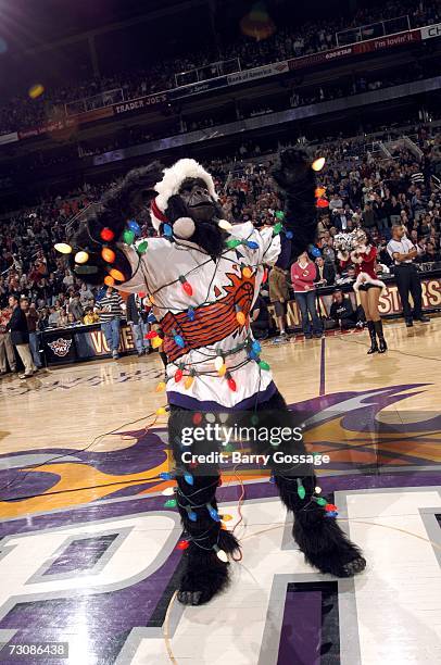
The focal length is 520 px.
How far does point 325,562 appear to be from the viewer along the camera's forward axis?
2109 millimetres

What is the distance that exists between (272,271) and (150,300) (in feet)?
23.0

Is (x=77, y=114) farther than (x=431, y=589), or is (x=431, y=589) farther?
(x=77, y=114)

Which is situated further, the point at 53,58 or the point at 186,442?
the point at 53,58

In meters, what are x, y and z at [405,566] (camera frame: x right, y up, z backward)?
(0.74, -0.93, -2.09)

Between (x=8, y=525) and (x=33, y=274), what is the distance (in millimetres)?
13518

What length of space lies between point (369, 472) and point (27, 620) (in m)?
1.89

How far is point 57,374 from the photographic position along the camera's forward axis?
9.46 meters

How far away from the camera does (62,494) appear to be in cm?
346

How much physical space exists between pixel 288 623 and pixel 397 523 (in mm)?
803

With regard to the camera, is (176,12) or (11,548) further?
(176,12)

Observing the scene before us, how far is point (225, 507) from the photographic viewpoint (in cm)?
285

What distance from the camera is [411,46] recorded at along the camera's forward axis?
1964 centimetres

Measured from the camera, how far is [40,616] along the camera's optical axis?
7.07ft

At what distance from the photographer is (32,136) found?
71.1 feet

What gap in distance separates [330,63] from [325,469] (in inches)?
826

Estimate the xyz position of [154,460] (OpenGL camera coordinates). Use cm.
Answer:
(-48, -93, -380)

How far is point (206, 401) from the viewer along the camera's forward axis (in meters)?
2.08

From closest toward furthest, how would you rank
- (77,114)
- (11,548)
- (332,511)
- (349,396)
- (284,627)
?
(284,627)
(332,511)
(11,548)
(349,396)
(77,114)

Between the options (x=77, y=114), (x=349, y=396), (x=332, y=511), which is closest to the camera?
(x=332, y=511)

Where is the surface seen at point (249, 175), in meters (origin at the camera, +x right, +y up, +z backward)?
(1.00, 5.45, -18.16)

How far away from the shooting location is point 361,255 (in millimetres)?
6312

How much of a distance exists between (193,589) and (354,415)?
2282 millimetres
